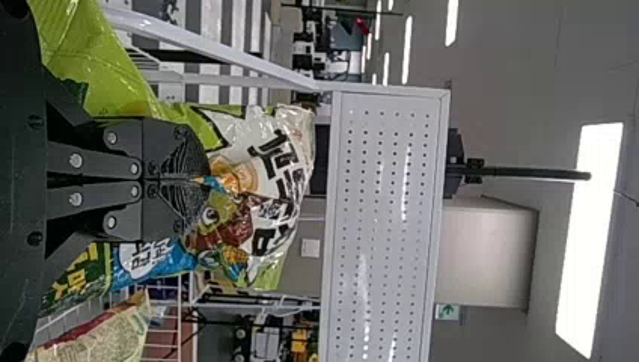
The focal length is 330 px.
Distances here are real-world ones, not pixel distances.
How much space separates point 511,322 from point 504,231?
2.464 ft

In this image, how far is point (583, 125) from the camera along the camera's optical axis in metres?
1.886

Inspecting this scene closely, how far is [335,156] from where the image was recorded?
0.555 metres

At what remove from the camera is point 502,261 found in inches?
87.17

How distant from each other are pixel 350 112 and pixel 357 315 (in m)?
0.349

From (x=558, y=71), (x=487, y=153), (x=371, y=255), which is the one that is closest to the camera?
(x=371, y=255)

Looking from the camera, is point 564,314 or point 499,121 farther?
point 499,121

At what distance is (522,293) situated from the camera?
222.5 centimetres

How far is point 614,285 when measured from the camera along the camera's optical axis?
5.115 feet

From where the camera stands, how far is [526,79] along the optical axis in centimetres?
246.5

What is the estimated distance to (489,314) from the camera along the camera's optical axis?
2700 mm

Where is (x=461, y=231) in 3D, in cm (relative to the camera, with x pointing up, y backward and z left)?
(-35.2, -220.8, -96.5)

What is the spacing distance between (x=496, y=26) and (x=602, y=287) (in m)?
2.390

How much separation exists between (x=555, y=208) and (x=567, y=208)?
3.61 inches

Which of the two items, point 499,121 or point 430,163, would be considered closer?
point 430,163

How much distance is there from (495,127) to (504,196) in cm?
65.4

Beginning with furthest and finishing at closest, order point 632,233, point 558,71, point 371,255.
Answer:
1. point 558,71
2. point 632,233
3. point 371,255

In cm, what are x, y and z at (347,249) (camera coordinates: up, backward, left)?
(-11.9, -55.4, -4.7)

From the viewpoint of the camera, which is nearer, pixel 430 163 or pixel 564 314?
pixel 430 163

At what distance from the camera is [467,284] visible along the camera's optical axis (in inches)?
87.99

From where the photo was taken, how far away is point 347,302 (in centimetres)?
55.9

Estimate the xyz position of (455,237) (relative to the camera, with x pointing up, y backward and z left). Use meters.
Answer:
(-0.393, -2.212, -0.926)

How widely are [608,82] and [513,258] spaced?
1186 millimetres
